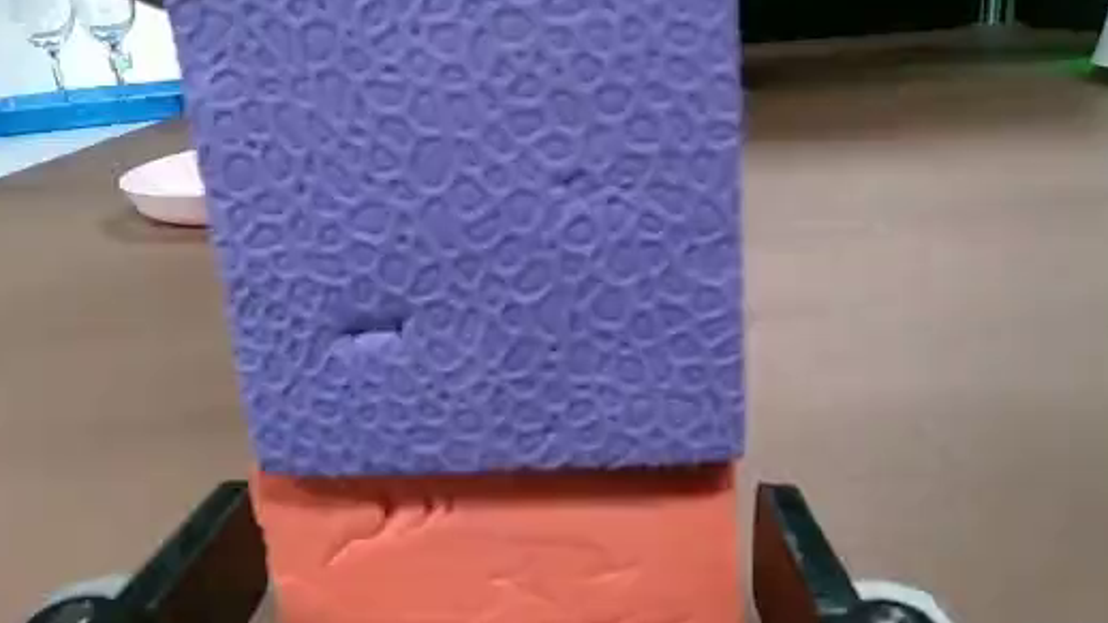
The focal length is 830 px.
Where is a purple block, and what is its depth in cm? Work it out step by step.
Pixel: (473, 193)
Edge pixels: (213, 229), (739, 188)
Span in the image = √((739 - 213)² + (229 - 188)²) = 528 px
Real span ≈ 6.1 cm
Depth = focal length × real span / span in the image = 830 × 6.1 / 528 = 9.6 cm
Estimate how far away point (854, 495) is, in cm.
18.8
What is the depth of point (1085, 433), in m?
0.205
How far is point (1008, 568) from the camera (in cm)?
16.2
